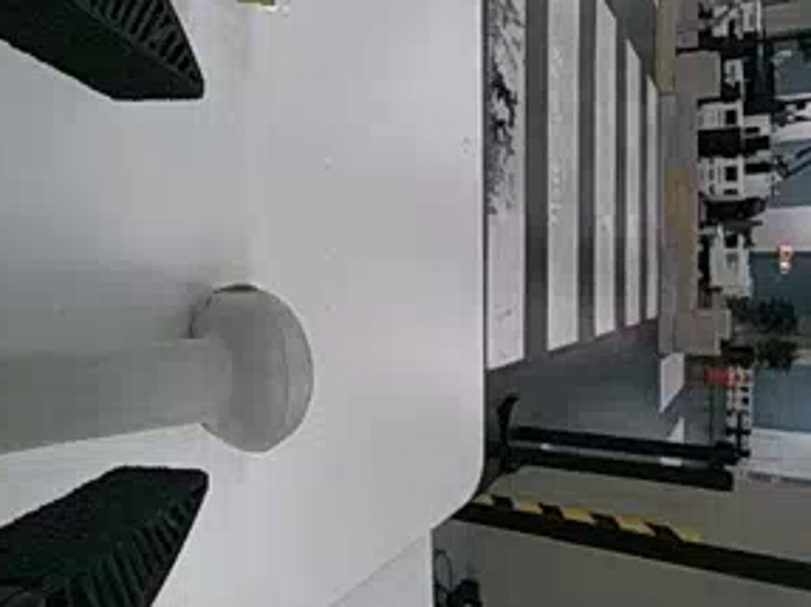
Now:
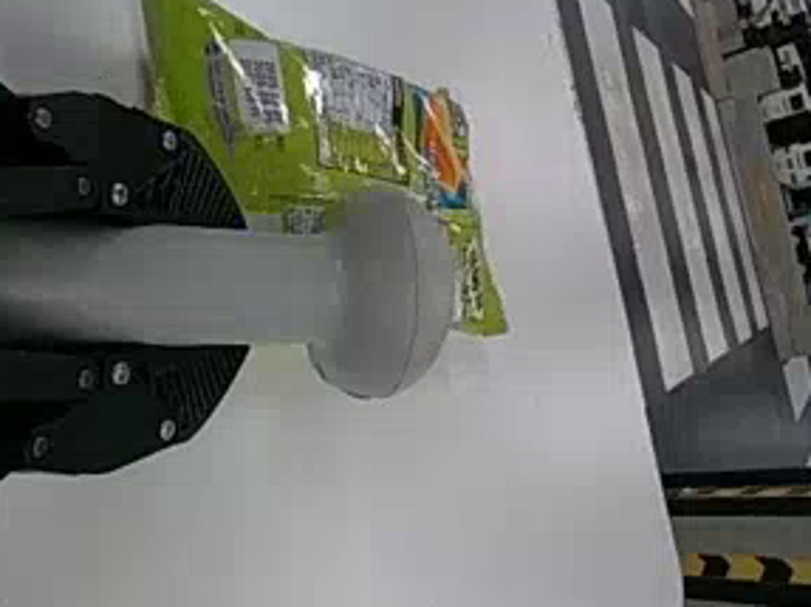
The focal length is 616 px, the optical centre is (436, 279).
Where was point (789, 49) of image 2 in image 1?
[736, 64]
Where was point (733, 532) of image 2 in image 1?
[576, 488]
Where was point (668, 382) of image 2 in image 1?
[550, 343]
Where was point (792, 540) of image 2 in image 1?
[626, 502]
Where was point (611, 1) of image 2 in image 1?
out of view
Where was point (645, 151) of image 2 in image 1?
[580, 116]
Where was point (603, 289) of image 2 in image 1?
[463, 107]
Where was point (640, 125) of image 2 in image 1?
[580, 89]
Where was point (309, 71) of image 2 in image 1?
out of view
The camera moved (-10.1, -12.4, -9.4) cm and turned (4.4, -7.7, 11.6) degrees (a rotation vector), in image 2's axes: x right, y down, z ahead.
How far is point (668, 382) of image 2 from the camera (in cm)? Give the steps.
In image 1: (550, 343)
Lens distortion: small
Without the rotation = (550, 343) rotated by (-4.4, 7.7, -11.6) degrees = (656, 360)
Shift in y = 360 - 382 = -22 px
Pixels from centre = 360 - 279 = 81 px
Depth = (focal length * move down - pixels from centre * move ahead) / shift = (616 * (-12.4) - 81 * (-9.4)) / (-22) = (-7638.4 - (-761.4)) / (-22) = -6877 / (-22) = 312.6 cm
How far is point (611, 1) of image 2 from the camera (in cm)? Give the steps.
In image 1: out of view, so can't triangulate
Depth by eye ~ 373.2 cm
